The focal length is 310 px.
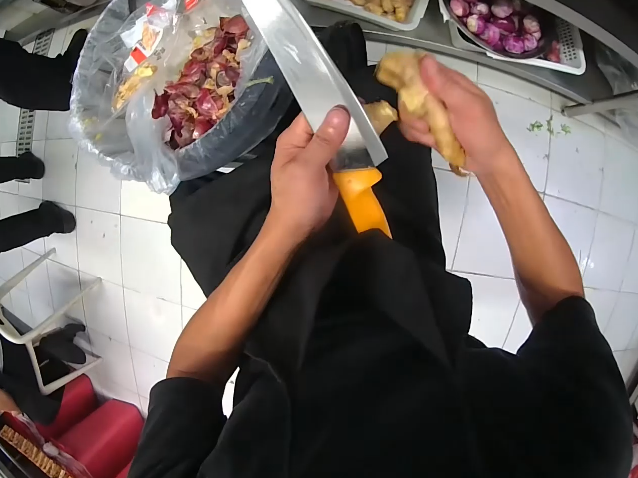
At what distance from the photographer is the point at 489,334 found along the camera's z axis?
3.085 feet

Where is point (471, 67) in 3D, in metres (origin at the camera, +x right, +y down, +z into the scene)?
(0.475, -0.522, 0.761)

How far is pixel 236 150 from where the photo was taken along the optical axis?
403 millimetres

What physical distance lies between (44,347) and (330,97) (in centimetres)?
146.0

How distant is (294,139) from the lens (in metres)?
0.252

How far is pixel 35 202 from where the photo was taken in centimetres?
96.7

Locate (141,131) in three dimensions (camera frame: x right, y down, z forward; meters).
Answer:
(-0.257, -0.155, 0.376)

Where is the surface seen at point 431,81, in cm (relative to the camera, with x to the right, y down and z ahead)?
(9.3, -12.8, 21.9)

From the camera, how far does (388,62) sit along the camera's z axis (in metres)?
0.216

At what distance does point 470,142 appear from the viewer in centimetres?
24.0

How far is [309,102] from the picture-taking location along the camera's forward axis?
24.0 cm

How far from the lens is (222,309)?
0.300 meters

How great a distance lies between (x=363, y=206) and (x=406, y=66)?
133mm

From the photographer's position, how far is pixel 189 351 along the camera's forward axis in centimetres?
30.9

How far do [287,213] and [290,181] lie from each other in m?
0.029

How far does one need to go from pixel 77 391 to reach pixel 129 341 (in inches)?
14.54

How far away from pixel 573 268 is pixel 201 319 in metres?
0.438
